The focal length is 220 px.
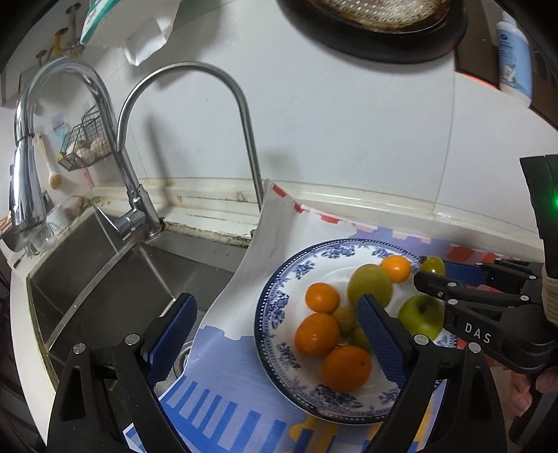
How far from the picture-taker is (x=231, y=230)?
0.344 m

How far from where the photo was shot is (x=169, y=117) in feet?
1.014

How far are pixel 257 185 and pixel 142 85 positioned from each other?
0.155m

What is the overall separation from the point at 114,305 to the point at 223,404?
0.825ft

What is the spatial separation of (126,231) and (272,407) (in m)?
0.356

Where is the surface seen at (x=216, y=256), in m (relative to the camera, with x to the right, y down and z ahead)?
(-0.092, 0.030, 0.319)

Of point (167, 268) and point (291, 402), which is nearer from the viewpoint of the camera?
point (291, 402)

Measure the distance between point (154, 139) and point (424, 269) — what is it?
1.607 feet

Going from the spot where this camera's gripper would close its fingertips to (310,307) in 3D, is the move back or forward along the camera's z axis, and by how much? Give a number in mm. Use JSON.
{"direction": "forward", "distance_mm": 69}

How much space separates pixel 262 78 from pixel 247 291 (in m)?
0.263

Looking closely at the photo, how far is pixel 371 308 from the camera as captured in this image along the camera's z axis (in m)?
0.091

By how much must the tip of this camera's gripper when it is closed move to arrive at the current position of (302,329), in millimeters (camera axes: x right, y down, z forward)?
(22, 42, 35)

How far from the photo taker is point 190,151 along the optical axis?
34.5 centimetres

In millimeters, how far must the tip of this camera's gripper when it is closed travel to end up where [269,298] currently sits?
91

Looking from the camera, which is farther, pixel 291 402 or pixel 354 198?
pixel 354 198

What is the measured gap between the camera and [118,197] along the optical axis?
531 millimetres

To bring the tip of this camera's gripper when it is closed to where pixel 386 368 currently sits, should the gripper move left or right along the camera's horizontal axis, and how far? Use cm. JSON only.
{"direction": "right", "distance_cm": 4.6}

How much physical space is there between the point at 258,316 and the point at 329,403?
108 mm

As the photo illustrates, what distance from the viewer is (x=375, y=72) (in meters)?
0.168

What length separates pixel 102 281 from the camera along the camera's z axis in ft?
0.998

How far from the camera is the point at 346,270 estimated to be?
242 mm

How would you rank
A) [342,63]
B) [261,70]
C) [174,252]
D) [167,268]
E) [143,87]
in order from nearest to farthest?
1. [143,87]
2. [342,63]
3. [261,70]
4. [167,268]
5. [174,252]

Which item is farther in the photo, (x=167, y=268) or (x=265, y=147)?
(x=167, y=268)

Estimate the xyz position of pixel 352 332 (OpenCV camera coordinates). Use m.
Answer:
(0.068, 0.085, 0.170)

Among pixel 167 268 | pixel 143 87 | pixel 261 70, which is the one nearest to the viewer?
pixel 143 87

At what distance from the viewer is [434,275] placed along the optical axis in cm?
13.7

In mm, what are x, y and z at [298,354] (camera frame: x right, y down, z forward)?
(20, 105, 172)
